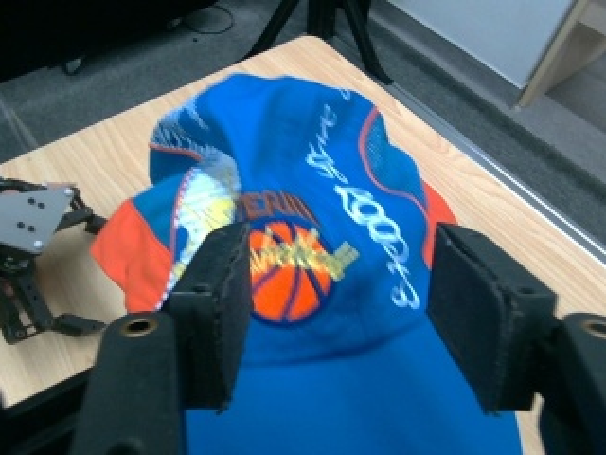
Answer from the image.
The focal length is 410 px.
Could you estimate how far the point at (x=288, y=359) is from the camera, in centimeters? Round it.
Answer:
13 cm.
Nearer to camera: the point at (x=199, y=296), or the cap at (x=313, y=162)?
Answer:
The point at (x=199, y=296).
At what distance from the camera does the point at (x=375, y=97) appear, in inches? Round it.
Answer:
22 in.
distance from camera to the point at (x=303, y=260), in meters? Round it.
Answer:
0.13 m.
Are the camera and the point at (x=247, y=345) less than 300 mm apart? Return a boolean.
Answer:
True
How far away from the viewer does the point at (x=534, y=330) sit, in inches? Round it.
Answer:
3 in.
